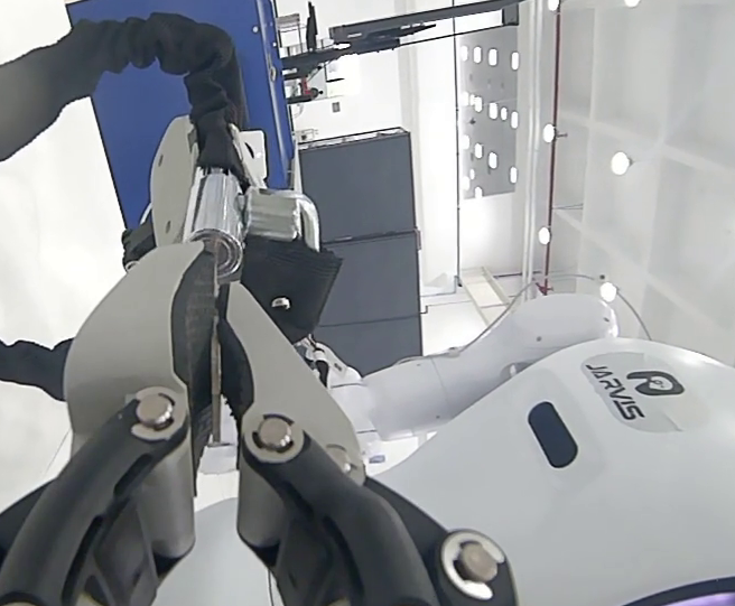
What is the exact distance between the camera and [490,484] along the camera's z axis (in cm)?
46.4

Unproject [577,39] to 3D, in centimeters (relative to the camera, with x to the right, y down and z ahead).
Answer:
(238.4, -303.1, 680.2)

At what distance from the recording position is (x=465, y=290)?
7421 mm

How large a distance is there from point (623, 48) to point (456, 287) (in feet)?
10.244

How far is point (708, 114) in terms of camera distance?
17.894 feet

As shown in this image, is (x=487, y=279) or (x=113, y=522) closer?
(x=113, y=522)

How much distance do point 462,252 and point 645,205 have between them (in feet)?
6.751

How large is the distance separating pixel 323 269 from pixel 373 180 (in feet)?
12.469

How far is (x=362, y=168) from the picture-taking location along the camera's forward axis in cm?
389.3

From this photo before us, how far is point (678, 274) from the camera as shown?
6.145 metres

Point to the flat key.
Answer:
[216,406]

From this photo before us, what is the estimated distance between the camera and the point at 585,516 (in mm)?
401

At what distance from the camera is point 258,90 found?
836 mm

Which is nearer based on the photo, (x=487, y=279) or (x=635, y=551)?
(x=635, y=551)

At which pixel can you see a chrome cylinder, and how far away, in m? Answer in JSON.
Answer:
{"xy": [226, 214], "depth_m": 0.179}

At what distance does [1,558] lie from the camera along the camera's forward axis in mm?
66

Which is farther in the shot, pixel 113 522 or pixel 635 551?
pixel 635 551

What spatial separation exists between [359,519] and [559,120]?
7907 mm

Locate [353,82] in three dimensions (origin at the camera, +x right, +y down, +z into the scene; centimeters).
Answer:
(-14.2, -254.2, 627.9)
